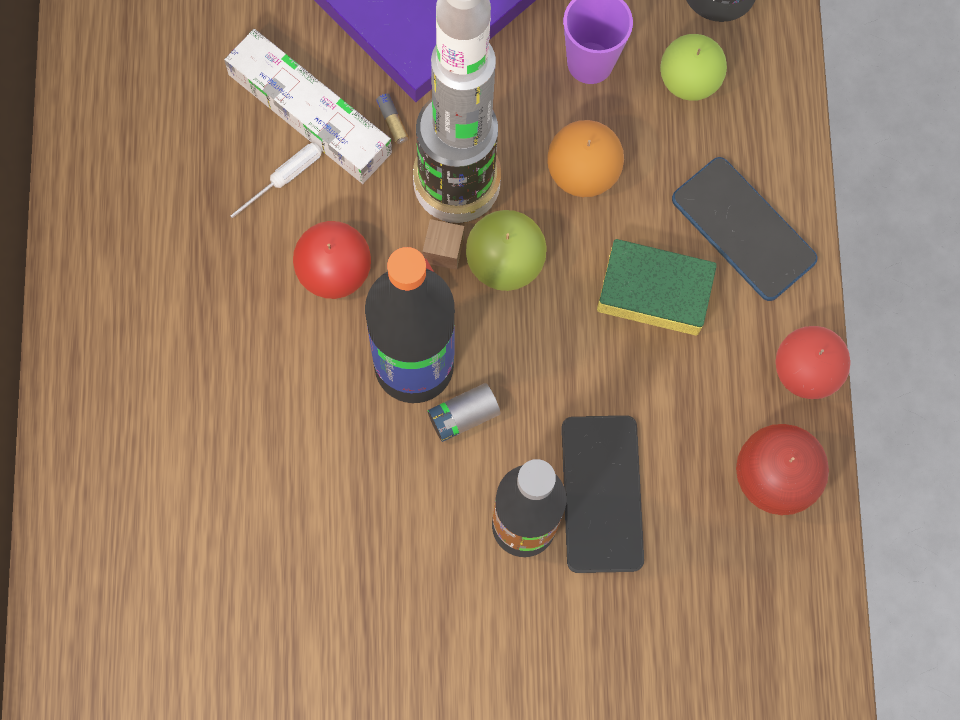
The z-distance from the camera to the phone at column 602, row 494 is 5.1 feet.
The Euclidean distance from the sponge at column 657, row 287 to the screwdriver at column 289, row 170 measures 1.2 feet.
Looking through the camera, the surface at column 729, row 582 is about 5.1 feet away.
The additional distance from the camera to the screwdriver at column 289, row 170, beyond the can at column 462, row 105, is 0.7 feet.
